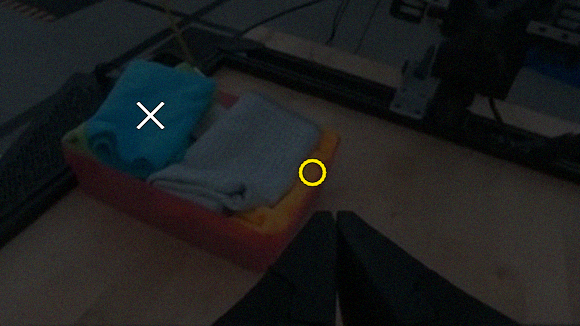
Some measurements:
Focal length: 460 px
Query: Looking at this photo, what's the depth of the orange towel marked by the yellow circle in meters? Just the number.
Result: 0.500
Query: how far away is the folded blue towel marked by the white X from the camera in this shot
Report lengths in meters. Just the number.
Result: 0.495
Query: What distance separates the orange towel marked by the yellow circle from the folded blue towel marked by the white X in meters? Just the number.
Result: 0.184
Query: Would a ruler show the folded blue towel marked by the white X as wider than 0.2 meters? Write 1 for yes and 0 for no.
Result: 0
